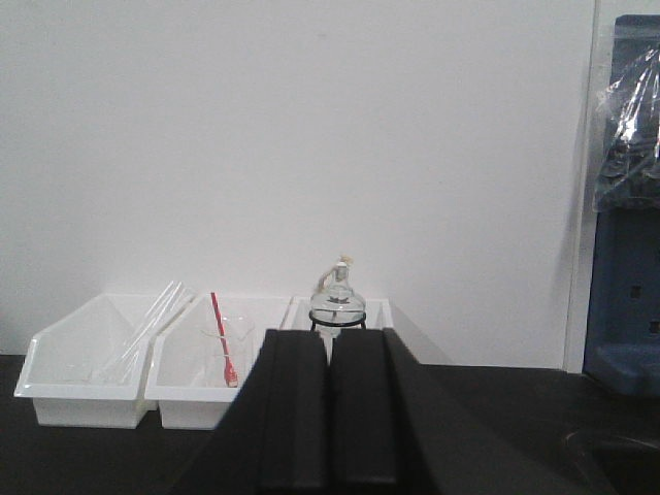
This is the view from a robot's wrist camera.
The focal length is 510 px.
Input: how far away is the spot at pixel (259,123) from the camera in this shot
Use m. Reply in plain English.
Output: From the lens, the spot at pixel (259,123) is about 0.779 m away.
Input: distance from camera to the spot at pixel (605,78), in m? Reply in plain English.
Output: The spot at pixel (605,78) has a depth from the camera of 0.740 m.
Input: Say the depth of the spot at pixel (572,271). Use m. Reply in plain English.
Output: The spot at pixel (572,271) appears at a camera distance of 0.806 m.
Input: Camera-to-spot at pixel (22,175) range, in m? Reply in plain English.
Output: The distance from the camera to the spot at pixel (22,175) is 0.807 m.
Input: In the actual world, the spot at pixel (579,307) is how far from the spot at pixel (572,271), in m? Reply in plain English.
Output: The distance of the spot at pixel (579,307) from the spot at pixel (572,271) is about 0.058 m.
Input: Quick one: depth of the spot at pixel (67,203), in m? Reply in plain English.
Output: Relative to the camera, the spot at pixel (67,203) sits at a depth of 0.812 m.
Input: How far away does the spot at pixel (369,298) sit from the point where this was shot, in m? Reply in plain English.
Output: The z-distance from the camera to the spot at pixel (369,298) is 0.828 m.
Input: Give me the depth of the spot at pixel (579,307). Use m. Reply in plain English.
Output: The spot at pixel (579,307) lies at roughly 0.807 m from the camera.
